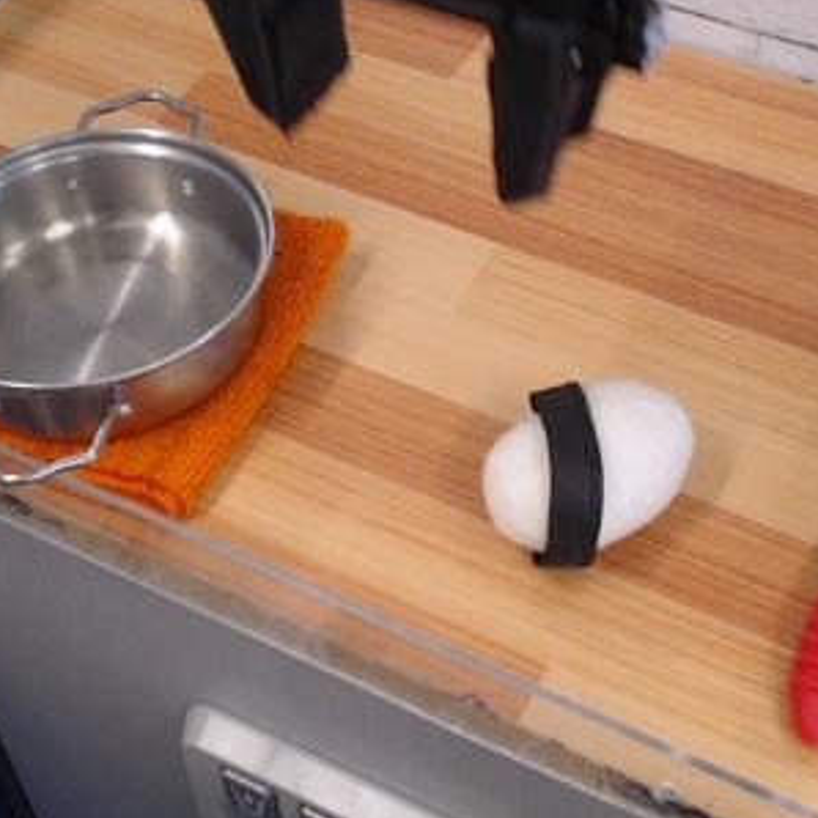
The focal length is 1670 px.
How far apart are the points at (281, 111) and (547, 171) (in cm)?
6.0
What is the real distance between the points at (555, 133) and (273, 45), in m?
0.062
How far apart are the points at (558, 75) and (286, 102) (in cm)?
7.2
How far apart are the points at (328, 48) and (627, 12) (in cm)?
8.3
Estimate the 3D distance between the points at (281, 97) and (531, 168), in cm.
5.7
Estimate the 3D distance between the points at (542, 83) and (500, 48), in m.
0.010
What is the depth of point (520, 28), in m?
0.294
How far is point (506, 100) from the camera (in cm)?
30.7
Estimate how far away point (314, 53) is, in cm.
34.8
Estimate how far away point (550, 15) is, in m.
0.293
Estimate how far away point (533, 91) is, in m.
0.303
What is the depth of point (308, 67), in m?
0.348
